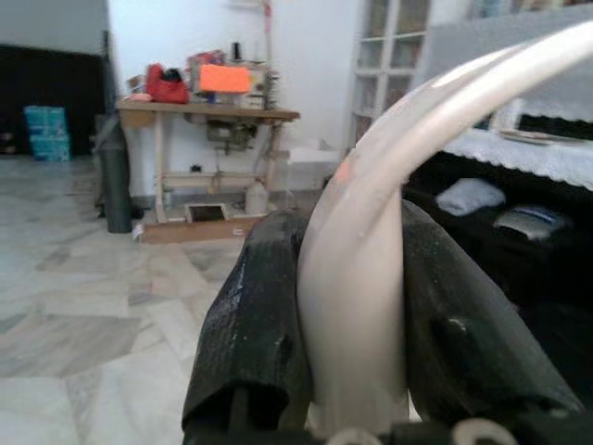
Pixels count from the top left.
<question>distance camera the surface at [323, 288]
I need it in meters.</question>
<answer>0.064 meters</answer>
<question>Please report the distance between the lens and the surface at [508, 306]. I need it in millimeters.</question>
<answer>64 millimeters</answer>
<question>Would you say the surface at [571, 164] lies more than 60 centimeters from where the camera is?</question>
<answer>Yes</answer>
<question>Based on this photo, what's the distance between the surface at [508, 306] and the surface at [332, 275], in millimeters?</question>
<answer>31 millimeters</answer>
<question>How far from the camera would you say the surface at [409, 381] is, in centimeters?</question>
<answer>6.7 centimeters</answer>
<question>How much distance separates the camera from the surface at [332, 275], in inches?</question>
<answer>2.5 inches</answer>
